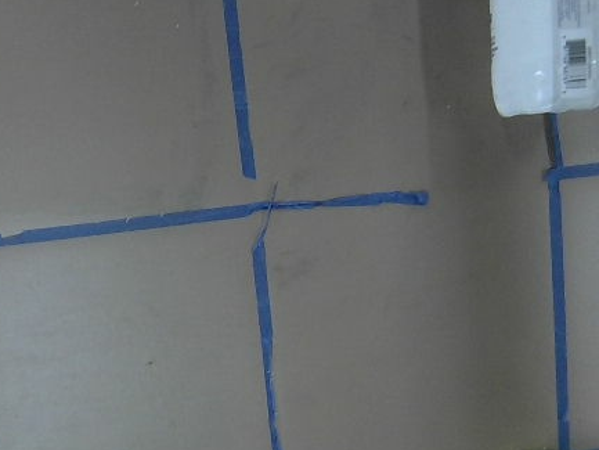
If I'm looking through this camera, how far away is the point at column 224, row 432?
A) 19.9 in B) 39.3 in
A)

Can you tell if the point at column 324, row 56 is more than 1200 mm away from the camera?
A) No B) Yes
A)

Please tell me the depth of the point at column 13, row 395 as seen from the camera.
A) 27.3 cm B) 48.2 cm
B)

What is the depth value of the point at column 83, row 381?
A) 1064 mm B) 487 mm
B)

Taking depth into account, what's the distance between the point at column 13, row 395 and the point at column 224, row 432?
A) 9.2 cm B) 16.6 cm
B)

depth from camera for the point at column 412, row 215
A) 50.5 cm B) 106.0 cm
A)

